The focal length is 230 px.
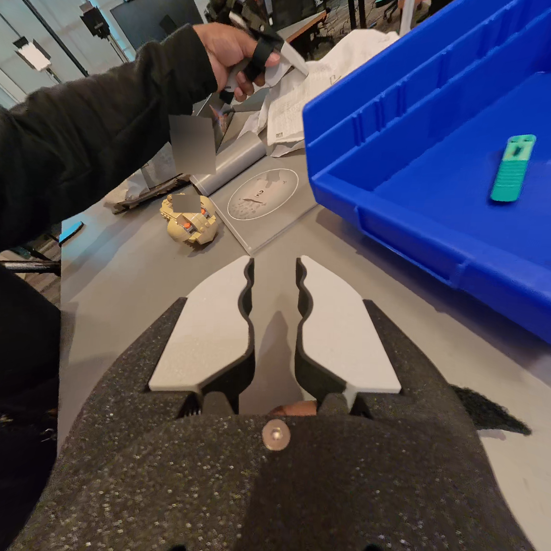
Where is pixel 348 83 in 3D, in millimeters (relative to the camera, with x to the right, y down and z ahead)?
(55, -146, 175)

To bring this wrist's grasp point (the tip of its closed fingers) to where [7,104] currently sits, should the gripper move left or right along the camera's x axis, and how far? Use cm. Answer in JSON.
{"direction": "left", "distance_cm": 528.9}

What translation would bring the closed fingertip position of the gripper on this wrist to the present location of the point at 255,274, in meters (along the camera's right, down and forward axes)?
(-0.020, 0.009, 0.095)

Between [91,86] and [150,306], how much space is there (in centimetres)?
32.1

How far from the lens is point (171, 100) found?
14.53 inches

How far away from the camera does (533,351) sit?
0.398 ft

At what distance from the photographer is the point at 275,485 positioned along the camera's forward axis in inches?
1.68

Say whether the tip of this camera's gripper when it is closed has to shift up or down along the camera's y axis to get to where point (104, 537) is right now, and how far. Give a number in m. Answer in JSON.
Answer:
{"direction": "down", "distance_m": 0.052}

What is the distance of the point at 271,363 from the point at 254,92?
808 mm

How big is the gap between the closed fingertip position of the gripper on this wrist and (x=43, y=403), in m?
0.29

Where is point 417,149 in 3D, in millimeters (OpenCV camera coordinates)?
(144, -127, 234)

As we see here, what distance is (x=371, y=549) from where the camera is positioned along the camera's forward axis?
0.128 feet

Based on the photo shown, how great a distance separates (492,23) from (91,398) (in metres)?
0.36

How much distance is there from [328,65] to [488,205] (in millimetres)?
348

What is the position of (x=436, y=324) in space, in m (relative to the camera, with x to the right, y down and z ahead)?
(0.102, 0.031, 0.147)

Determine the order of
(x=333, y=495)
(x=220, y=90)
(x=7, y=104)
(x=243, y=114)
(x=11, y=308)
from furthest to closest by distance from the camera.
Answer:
(x=7, y=104), (x=243, y=114), (x=220, y=90), (x=11, y=308), (x=333, y=495)

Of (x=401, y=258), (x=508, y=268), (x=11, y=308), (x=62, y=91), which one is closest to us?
(x=508, y=268)

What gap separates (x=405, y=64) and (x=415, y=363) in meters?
0.24

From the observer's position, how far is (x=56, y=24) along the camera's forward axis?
422.5 cm

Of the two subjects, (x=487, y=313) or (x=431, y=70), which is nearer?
(x=487, y=313)

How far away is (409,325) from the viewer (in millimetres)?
153

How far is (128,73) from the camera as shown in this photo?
0.34 meters

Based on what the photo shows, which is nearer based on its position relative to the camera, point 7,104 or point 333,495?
point 333,495

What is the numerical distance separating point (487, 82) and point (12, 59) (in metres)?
7.68

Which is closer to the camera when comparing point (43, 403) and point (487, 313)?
point (487, 313)

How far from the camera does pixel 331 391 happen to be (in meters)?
0.07

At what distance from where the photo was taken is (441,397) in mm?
61
